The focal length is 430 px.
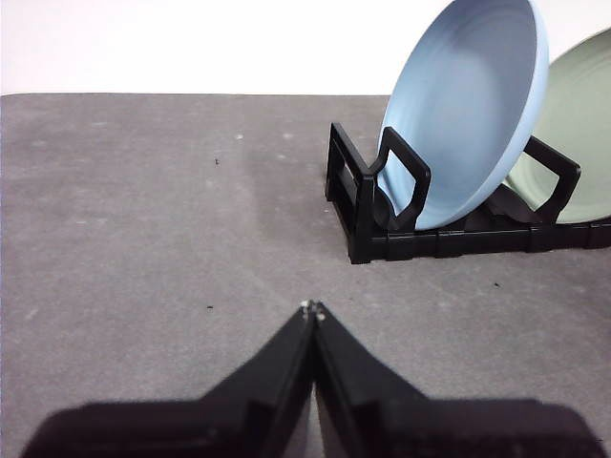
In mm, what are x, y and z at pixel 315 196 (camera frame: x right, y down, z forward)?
(3, -34, 443)

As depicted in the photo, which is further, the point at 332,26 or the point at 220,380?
the point at 332,26

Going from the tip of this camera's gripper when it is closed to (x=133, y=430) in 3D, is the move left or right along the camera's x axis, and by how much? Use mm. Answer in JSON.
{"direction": "left", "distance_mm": 22}

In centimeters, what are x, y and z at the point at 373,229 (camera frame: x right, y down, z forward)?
(5.0, 0.0, 35.2)

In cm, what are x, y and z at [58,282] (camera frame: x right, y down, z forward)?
(-18.3, 3.8, 31.4)

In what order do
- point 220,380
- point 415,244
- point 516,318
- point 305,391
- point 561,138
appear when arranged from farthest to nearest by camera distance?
point 561,138
point 415,244
point 516,318
point 220,380
point 305,391

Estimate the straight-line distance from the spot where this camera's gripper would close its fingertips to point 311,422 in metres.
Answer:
0.12

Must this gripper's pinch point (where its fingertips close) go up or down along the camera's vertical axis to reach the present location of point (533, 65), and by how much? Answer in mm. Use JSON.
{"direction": "up", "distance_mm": 131}

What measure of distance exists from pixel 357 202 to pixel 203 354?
6.09 inches

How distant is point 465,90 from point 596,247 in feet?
0.59

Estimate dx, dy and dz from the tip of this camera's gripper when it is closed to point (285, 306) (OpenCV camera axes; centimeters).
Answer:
(-1.9, 2.7, 17.0)

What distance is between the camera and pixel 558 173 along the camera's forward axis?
0.37 m

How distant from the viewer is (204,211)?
0.41 meters

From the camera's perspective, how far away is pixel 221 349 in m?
0.27

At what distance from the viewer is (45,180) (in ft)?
1.46

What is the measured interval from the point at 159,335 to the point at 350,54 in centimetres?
60.2

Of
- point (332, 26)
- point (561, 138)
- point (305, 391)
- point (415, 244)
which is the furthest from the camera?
point (332, 26)

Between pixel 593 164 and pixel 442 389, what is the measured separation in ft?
0.92

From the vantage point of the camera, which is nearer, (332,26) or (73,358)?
(73,358)

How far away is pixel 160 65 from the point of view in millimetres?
695

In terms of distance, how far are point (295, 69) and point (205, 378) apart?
0.60 metres

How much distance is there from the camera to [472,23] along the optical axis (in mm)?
369

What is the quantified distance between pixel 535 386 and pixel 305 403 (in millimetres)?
202

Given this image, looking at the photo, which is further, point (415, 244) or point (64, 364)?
point (415, 244)

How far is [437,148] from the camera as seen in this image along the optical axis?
1.274 feet

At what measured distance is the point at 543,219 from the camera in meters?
0.37

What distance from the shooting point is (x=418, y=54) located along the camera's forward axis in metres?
0.43
